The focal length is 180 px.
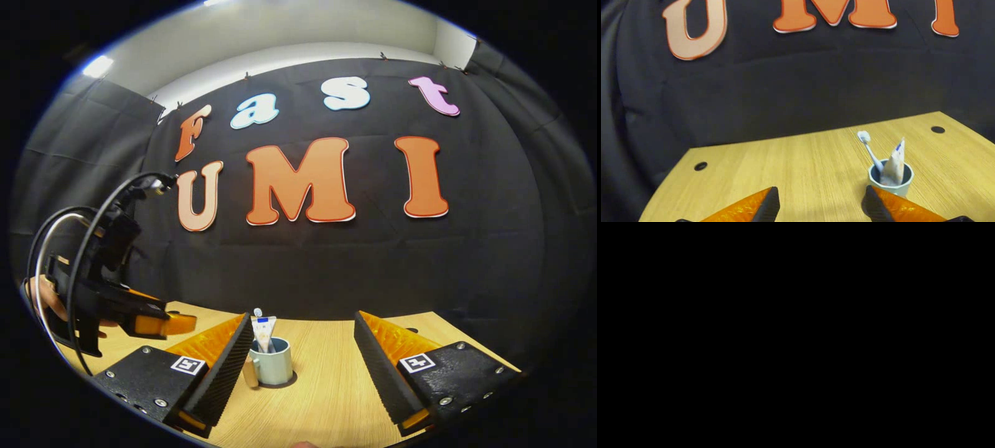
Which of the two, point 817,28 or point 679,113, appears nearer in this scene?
point 817,28

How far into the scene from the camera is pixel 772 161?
1.961ft

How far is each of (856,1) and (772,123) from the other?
23.84 inches

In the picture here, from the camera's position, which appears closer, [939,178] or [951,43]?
[939,178]

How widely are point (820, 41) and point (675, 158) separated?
2.989ft

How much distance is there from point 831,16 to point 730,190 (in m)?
0.719

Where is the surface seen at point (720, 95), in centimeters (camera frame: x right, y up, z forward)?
(-30.2, 7.3, 63.1)

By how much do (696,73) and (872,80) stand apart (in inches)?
26.71

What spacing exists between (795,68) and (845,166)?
408mm

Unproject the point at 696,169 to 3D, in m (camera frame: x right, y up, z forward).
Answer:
(-0.427, -0.260, 0.592)

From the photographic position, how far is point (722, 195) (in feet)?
1.468

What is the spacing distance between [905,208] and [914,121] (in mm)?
753

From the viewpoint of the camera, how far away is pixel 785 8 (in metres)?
0.495

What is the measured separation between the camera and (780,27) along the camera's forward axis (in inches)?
20.63

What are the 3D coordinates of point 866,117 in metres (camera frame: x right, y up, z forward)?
(0.278, -0.025, 0.664)

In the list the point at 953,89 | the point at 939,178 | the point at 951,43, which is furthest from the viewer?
the point at 953,89

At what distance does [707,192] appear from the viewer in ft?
1.521

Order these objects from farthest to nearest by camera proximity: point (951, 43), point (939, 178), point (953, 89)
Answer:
point (953, 89)
point (951, 43)
point (939, 178)

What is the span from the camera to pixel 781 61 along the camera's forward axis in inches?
22.81

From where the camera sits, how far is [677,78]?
23.42 inches

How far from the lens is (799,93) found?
628mm

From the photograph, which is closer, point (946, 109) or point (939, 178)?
point (939, 178)

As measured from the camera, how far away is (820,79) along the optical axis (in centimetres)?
60.3
